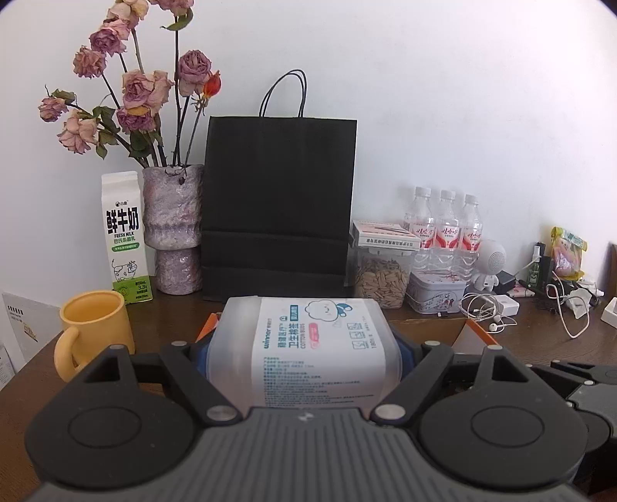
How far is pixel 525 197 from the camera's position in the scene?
57.7 cm

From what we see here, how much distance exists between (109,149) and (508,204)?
0.972 m

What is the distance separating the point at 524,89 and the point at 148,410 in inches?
35.10

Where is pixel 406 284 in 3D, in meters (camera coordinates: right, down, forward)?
(0.181, 0.047, 0.503)

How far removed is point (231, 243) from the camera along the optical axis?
48.6 cm

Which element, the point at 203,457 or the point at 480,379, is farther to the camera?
the point at 480,379

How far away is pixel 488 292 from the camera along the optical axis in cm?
58.4

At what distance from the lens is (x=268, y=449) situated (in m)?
0.047

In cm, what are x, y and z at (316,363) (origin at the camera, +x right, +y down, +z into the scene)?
(0.3, 3.7, 9.7)

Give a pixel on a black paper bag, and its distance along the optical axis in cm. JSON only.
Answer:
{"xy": [280, 209], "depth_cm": 47.1}

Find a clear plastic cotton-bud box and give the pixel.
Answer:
(305, 348)

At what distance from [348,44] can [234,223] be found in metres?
0.444

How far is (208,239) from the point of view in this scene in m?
0.483

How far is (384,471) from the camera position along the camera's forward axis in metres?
0.041

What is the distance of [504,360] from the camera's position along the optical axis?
7.7cm

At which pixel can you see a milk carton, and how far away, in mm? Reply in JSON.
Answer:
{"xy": [125, 239], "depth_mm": 422}

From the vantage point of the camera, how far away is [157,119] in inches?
14.52

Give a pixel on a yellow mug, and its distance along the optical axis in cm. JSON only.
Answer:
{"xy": [93, 332], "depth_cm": 25.6}

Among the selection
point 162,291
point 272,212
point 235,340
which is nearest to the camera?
point 235,340

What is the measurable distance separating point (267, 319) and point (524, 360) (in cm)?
45.4

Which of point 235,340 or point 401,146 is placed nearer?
point 235,340
